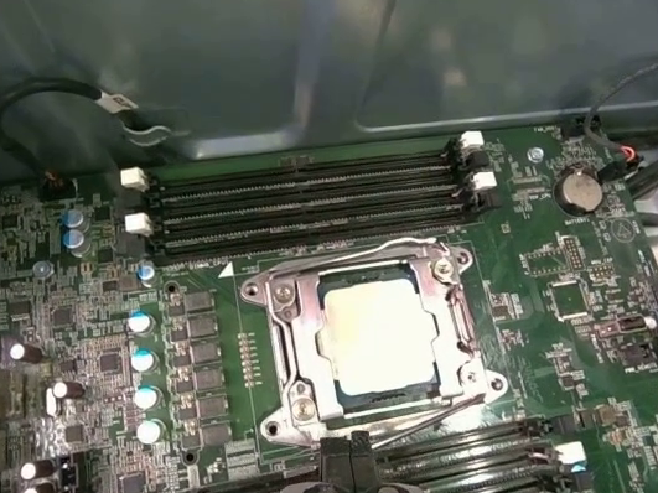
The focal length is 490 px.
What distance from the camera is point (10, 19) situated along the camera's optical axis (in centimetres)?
13.7

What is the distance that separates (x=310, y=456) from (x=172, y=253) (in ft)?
0.319

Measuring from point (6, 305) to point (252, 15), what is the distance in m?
0.144

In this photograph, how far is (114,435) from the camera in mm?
178

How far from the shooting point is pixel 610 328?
0.695 feet

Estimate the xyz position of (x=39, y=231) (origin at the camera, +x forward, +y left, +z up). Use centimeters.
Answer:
(20.0, 12.0, 0.6)

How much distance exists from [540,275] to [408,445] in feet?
0.322

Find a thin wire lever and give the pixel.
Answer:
[421, 425]

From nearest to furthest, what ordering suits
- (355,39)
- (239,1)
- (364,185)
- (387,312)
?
1. (239,1)
2. (355,39)
3. (387,312)
4. (364,185)

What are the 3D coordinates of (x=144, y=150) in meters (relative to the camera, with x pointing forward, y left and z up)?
(0.207, 0.078, 0.040)

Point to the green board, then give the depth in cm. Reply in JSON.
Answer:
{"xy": [568, 300], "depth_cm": 22.2}

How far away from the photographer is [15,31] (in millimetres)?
142

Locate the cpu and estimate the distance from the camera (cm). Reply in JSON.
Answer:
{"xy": [381, 337], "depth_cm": 19.6}

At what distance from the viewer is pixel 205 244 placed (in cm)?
20.4

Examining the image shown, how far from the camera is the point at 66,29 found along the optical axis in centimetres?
14.5

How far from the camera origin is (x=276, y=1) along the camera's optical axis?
151 millimetres

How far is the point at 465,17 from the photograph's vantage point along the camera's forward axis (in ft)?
0.563

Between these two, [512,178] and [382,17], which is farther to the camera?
[512,178]

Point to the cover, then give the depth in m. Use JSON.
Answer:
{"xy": [301, 328], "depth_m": 0.196}

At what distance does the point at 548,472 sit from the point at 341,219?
131 millimetres

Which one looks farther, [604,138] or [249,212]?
[604,138]
